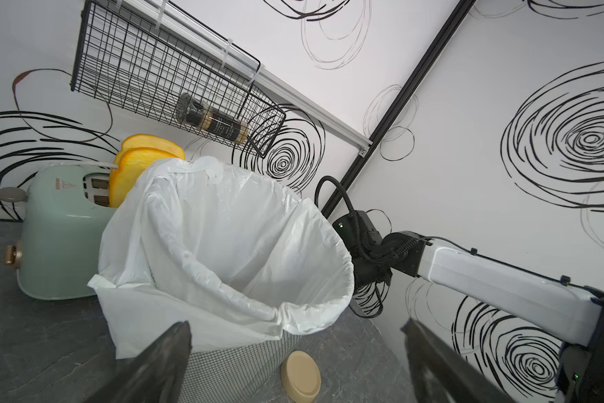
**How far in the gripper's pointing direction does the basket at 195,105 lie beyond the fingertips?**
291 millimetres

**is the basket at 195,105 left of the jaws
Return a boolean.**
true

